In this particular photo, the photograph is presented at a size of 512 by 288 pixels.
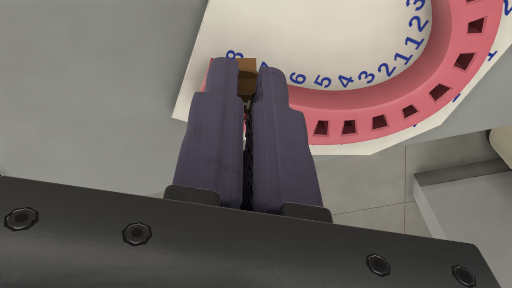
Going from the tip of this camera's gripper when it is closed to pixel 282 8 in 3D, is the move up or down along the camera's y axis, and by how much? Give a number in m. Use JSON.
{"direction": "up", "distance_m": 0.068}

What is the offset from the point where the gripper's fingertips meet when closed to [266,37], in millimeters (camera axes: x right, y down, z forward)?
(13, -53, 101)

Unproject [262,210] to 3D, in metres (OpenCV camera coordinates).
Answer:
(0.002, 0.016, 0.087)

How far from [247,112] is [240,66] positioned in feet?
0.080

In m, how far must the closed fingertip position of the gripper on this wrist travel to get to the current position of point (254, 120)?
0.039

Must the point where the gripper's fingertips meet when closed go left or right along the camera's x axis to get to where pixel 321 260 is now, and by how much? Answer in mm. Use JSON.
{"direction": "right", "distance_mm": 17}

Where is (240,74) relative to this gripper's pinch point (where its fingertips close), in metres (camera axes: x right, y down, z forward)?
(-0.001, -0.007, -0.003)

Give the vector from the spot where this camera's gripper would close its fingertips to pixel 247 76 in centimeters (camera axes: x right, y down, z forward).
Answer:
(0.2, -0.6, -0.2)

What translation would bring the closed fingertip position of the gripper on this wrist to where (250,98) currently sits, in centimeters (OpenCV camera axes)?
(0.3, 0.4, -0.9)

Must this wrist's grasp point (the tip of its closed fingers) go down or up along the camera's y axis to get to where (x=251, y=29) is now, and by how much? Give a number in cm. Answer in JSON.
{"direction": "up", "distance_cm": 5.7}

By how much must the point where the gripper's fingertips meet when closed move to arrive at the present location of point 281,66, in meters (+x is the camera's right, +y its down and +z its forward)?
(0.024, -0.035, 0.115)

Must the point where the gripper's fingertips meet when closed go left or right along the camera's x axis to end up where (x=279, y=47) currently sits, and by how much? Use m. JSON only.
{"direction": "right", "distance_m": 0.022}

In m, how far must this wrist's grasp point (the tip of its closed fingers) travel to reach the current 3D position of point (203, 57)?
0.121

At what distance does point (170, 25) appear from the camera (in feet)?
0.849

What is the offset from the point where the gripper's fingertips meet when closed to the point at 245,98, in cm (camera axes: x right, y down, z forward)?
(0.1, 0.4, -0.9)

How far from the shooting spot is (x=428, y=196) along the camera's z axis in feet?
4.880

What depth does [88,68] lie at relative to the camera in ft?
0.913

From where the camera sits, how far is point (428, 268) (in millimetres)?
69

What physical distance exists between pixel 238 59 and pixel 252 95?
0.030 metres
